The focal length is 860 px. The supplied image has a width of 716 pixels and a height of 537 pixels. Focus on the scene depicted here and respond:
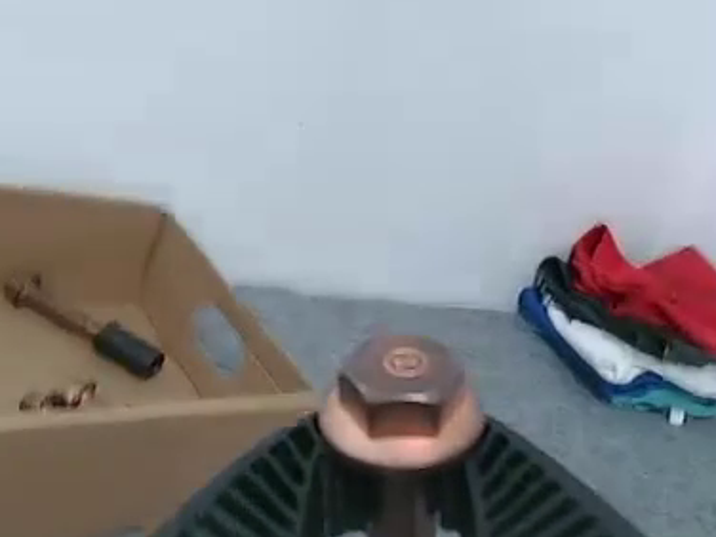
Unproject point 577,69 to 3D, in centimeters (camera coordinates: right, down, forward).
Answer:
(16.9, -15.4, 65.1)

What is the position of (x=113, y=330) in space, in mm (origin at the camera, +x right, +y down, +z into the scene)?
(-126, 32, 463)

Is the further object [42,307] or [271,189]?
[271,189]

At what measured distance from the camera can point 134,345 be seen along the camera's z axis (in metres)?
0.460

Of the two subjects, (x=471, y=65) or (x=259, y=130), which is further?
(x=471, y=65)

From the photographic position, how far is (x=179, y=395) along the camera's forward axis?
465mm

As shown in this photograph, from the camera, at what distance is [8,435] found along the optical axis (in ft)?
1.001

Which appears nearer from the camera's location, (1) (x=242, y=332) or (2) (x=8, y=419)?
(2) (x=8, y=419)

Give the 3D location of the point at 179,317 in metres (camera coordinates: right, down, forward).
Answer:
(-0.098, 0.027, 0.489)

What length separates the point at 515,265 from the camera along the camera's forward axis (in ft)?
2.436

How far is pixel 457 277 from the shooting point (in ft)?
2.354

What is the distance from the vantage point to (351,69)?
562 millimetres

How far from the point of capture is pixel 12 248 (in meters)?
0.471

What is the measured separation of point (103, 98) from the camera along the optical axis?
1.642ft

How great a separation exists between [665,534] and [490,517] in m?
0.489

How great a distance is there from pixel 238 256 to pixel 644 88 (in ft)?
1.187

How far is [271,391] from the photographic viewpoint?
42.1cm

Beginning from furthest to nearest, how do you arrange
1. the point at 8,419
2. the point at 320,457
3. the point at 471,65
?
the point at 471,65 → the point at 8,419 → the point at 320,457

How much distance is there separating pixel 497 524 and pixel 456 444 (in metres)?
0.013

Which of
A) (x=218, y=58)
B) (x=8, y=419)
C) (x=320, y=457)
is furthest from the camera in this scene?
(x=218, y=58)

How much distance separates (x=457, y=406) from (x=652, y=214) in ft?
2.414

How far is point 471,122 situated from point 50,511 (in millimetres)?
406

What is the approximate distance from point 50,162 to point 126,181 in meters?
0.044
